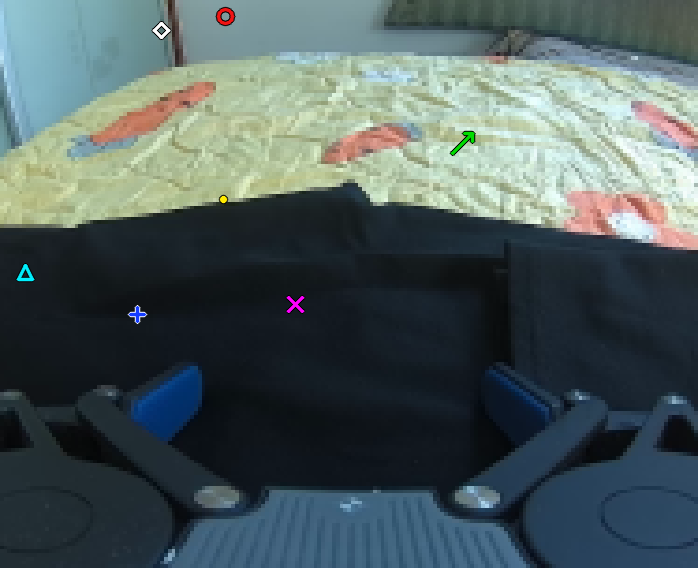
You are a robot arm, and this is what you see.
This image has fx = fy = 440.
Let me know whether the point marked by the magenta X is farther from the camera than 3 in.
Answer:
Yes.
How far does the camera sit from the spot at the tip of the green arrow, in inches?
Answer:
14 in.
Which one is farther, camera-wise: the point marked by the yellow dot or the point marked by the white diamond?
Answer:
The point marked by the white diamond.
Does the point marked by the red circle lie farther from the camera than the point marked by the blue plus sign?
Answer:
Yes.
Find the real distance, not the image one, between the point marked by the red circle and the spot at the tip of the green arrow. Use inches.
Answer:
53 in.
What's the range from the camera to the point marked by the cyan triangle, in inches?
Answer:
8 in.
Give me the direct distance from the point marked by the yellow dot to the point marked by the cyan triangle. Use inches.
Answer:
5 in.
